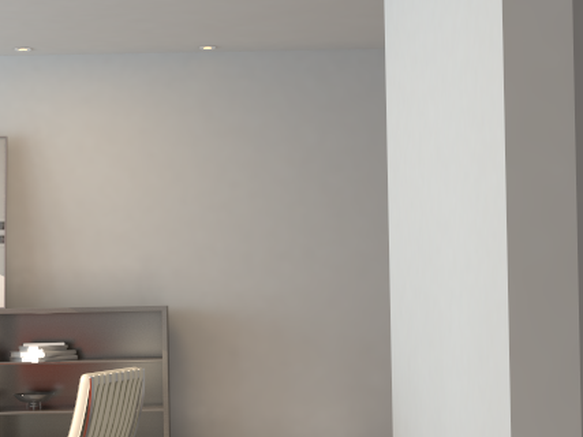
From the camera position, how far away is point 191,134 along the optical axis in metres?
9.54

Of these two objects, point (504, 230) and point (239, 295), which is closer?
point (504, 230)

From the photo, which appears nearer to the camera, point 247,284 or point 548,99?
point 548,99

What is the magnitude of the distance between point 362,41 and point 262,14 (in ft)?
4.05

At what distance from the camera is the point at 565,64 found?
389cm

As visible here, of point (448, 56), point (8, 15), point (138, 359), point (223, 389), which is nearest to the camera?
point (448, 56)

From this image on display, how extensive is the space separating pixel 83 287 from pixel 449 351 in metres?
5.21

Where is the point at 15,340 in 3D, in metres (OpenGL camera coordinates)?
(-2.12, -0.94, -9.16)

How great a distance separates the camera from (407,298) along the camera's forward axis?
558cm

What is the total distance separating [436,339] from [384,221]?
4.70 meters

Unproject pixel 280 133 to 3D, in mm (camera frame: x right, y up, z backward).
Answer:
(-91, 666, -9593)

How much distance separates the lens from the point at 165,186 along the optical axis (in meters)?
9.49

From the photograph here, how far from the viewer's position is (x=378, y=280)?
9572 millimetres

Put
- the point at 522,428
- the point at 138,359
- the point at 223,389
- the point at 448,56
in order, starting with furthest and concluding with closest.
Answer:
the point at 223,389 > the point at 138,359 > the point at 448,56 > the point at 522,428

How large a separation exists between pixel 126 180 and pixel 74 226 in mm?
539

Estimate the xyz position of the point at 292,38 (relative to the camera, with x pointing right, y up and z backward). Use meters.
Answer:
(0.00, 1.34, -9.22)

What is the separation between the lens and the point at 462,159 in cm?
445

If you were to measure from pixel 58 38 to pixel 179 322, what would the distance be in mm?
2355

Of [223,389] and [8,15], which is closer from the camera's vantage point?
[8,15]

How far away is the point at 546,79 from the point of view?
3.88 meters

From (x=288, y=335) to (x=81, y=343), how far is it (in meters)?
1.62

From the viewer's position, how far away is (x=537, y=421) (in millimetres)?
3805

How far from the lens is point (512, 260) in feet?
12.6
